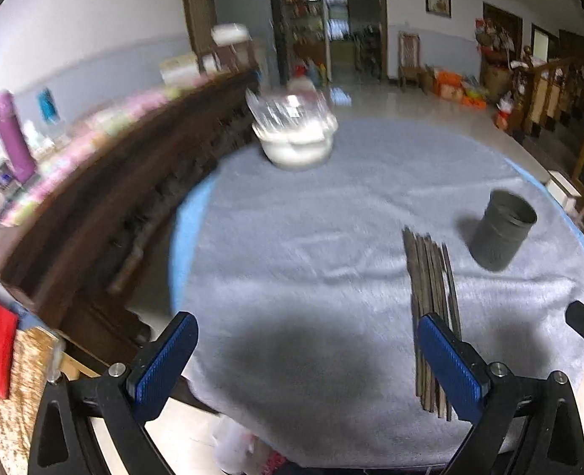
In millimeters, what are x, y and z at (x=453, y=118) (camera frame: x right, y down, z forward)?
(1980, -1490, 2515)

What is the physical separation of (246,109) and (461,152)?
27.49 inches

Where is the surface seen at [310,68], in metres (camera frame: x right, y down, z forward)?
(0.266, -2.726, 3.554)

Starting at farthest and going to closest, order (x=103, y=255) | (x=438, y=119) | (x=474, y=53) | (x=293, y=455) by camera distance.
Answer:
(x=474, y=53)
(x=438, y=119)
(x=103, y=255)
(x=293, y=455)

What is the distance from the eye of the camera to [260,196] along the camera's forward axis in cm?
50.7

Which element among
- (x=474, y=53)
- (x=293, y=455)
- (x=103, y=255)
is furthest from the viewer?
(x=474, y=53)

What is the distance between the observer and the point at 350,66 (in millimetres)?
4213

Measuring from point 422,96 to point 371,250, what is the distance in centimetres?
401.5

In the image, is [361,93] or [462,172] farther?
[361,93]

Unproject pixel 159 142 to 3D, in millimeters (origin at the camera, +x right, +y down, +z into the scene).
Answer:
(-251, -178, 421)

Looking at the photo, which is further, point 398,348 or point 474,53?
point 474,53

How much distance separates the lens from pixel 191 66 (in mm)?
1378

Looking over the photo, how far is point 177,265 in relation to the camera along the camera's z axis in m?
0.404

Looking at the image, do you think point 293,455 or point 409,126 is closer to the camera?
point 293,455

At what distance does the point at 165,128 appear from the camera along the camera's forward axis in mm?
425

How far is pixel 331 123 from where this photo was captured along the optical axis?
519 mm

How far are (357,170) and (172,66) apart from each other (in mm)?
1671

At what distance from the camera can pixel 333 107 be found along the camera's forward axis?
111.40 inches

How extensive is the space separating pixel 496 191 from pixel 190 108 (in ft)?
1.993

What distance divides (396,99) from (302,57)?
6.094ft

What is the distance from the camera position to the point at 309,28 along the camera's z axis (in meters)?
3.389

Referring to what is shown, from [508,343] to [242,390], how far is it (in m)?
0.340

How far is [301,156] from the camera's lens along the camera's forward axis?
1.739ft
